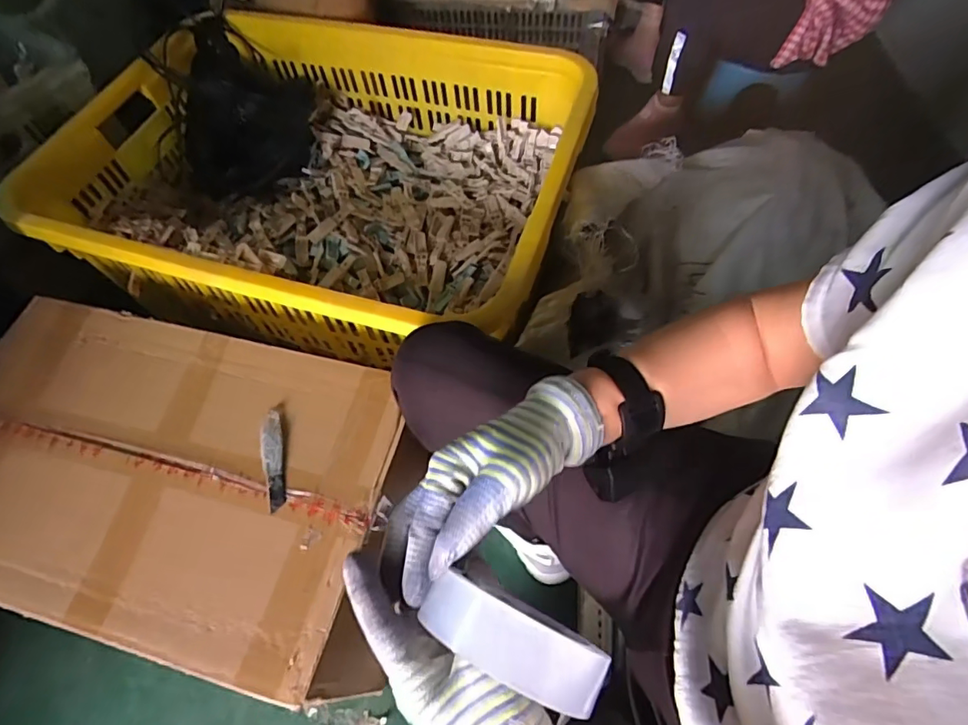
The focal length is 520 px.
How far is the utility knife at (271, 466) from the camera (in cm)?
60.7
